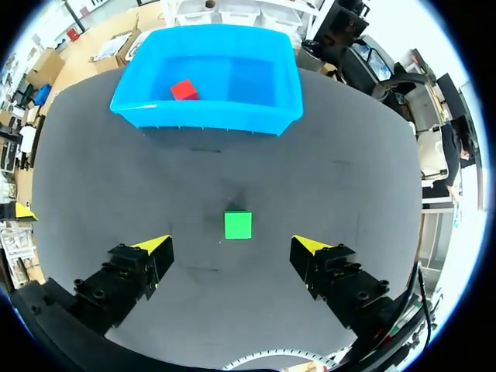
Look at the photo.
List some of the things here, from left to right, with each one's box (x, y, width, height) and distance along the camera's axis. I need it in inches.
- blue plastic bin: [110, 24, 193, 111]; 8.8 in
- red cube: [170, 80, 29, 20]; 7.2 in
- green cube: [224, 211, 28, 28]; 6.8 in
- cardboard box: [320, 63, 17, 12]; 42.2 in

